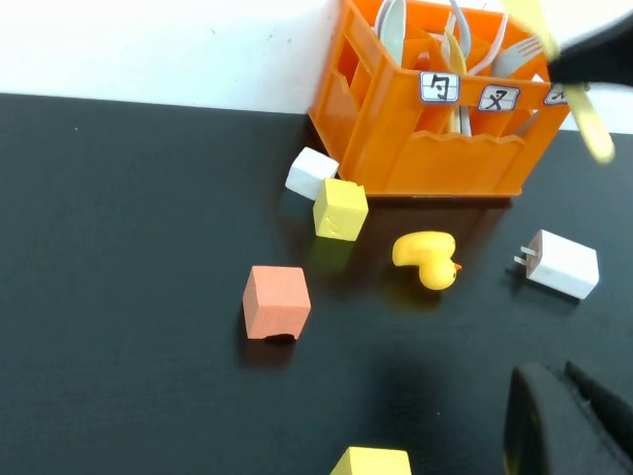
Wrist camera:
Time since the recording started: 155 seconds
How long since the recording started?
It has been 155 seconds since the recording started.
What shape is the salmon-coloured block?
It is shaped like a cube.
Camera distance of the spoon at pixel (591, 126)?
17.6 inches
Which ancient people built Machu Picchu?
The Inca
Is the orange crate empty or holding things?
It is holding utensils.
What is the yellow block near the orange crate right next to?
It is right next to a white block.
